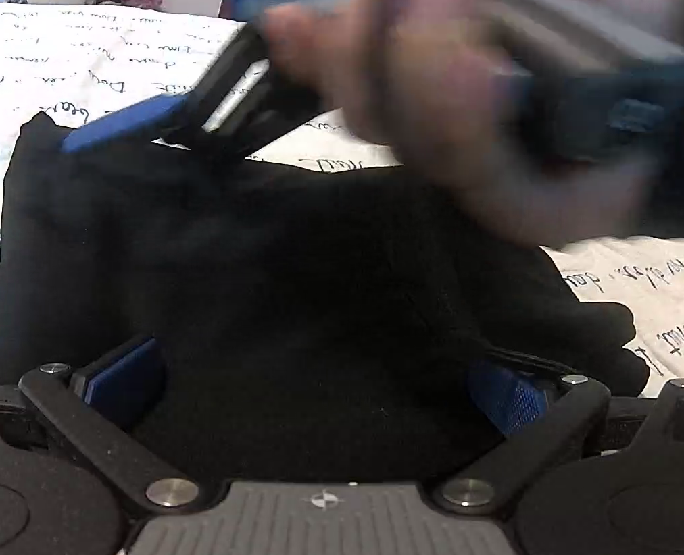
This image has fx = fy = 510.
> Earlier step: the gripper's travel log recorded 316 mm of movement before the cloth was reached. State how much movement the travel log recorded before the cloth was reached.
316 mm
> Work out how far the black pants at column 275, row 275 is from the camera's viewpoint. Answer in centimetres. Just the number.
19
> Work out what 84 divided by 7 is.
84 divided by 7 is 12.
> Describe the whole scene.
A black piece of fabric, possibly a garment, lies on a pale surface covered in handwriting-style lettering. A gripper with blue pads is in the foreground, and a blurred hand holds another dark device with a blue pad at the top.
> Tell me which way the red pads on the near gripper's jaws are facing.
The near gripper's pads are blue, not red, and they face inward toward each other.
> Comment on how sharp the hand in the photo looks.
The hand is badly blurred, apparently from movement.
